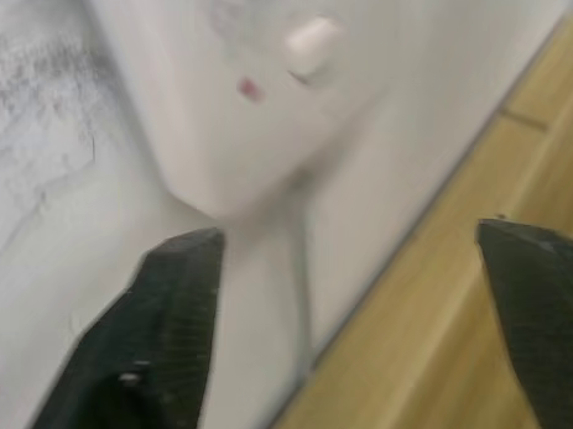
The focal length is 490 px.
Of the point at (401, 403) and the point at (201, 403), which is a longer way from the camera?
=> The point at (401, 403)
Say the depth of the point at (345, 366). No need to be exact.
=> Around 12 in
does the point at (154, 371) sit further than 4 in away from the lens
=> No
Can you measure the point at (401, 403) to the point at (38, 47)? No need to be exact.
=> Around 10 in
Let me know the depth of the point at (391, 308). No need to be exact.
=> Around 13 in
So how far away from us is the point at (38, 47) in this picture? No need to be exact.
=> Around 5 in
